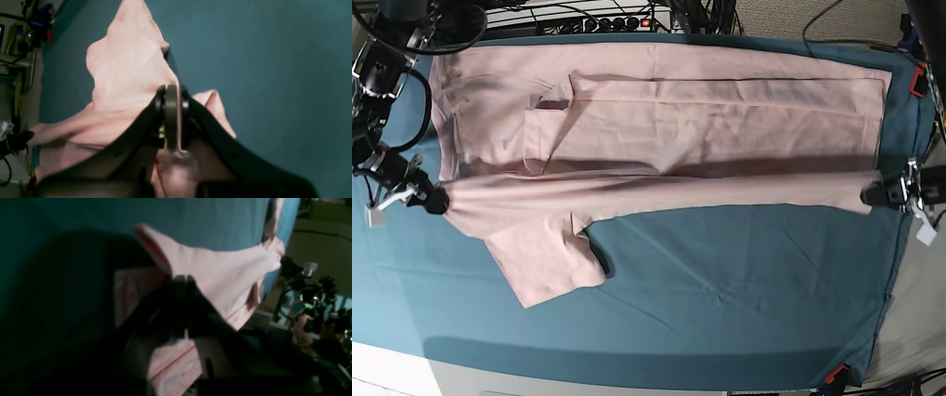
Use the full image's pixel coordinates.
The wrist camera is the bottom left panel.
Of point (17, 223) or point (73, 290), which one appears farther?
point (73, 290)

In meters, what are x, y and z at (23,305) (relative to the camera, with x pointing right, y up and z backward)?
(-0.083, -0.003, -0.078)

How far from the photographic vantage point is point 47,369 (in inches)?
3.76

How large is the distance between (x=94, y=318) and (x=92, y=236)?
57mm

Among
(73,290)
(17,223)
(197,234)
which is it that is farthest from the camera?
(197,234)

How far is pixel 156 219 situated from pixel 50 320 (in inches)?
4.17

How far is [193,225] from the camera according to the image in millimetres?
165

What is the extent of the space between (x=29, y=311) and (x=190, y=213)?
0.15 meters

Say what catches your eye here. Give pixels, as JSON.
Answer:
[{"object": "cloth", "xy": [205, 266]}]

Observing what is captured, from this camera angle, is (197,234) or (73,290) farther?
(197,234)

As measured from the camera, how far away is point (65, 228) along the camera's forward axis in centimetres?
8.3

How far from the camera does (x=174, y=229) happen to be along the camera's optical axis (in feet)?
0.48

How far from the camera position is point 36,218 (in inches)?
2.86

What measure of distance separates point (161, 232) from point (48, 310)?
4.05 inches

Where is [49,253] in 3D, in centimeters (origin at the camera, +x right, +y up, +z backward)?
(-7.0, 2.4, -8.1)

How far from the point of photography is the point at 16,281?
0.07 m

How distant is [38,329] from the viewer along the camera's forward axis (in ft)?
0.28

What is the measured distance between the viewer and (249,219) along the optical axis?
0.28 meters
